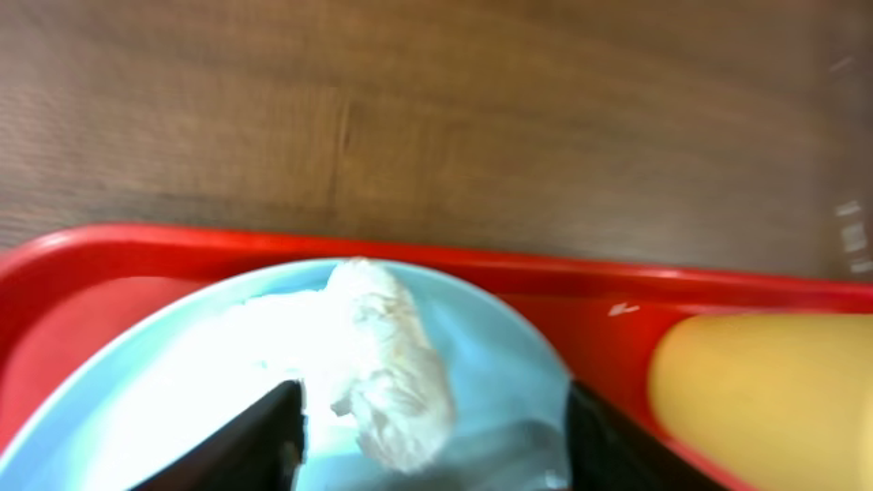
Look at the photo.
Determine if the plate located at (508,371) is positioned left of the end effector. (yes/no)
no
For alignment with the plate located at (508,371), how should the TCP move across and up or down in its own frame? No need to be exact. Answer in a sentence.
To center the plate located at (508,371) on the tool axis, the gripper moves 2 centimetres right and 3 centimetres down.
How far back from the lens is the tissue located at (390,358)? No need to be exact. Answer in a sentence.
The picture puts the tissue located at (390,358) at a depth of 10 centimetres.
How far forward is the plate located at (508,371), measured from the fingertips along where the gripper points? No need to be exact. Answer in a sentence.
Projected onto the approach axis, the distance from the fingertips to the plate located at (508,371) comes to 4 centimetres.
